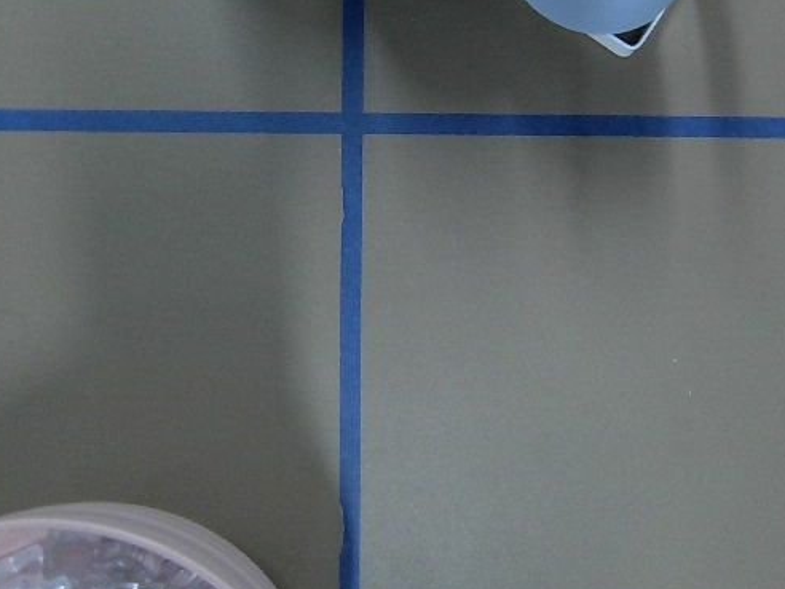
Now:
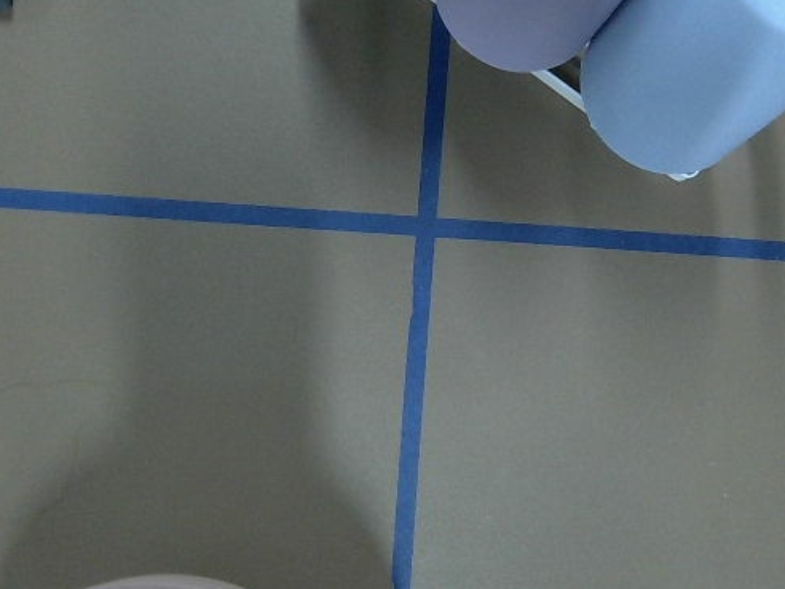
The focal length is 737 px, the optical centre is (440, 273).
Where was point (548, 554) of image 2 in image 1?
[504, 466]
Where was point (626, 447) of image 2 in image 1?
[581, 348]
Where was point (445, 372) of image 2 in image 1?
[383, 279]
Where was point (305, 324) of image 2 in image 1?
[229, 236]
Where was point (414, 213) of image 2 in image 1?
[338, 109]
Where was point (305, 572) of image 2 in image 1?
[248, 498]
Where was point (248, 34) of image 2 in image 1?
out of view
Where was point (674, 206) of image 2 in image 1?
[620, 85]
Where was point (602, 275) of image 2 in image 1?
[546, 165]
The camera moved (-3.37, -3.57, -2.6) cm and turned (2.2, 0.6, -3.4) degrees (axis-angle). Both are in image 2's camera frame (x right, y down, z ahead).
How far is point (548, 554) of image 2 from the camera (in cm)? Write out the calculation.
Match in image 1: (504, 466)
Lens distortion: small
Without the rotation = (504, 466) rotated by (-2.2, -0.6, 3.4) degrees = (484, 500)
Disparity in x = 484 - 548 = -64 px
Pixels from centre = 484 - 440 = 44 px
Depth = (focal length * move right - pixels from centre * move ahead) / disparity = (737 * (-3.37) - 44 * (-2.6)) / (-64) = (-2483.69 - (-114.4)) / (-64) = -2369.29 / (-64) = 37.0 cm
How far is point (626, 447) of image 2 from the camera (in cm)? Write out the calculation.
Match in image 1: (581, 348)
Lens distortion: small
Without the rotation = (581, 348) rotated by (-2.2, -0.6, 3.4) degrees = (568, 385)
Disparity in y = 385 - 447 = -62 px
Pixels from centre = 385 - 273 = 112 px
Depth = (focal length * move down - pixels from centre * move ahead) / disparity = (737 * (-3.57) - 112 * (-2.6)) / (-62) = (-2631.09 - (-291.2)) / (-62) = -2339.89 / (-62) = 37.7 cm
